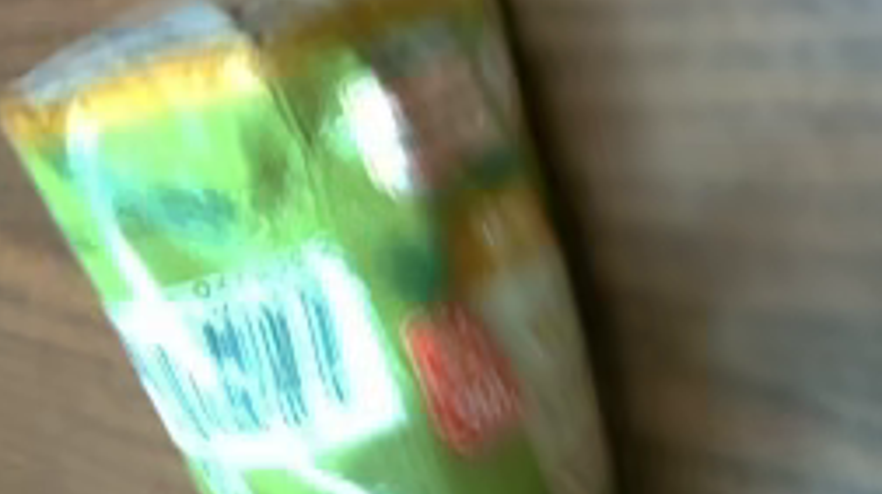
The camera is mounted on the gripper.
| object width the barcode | 2 centimetres |
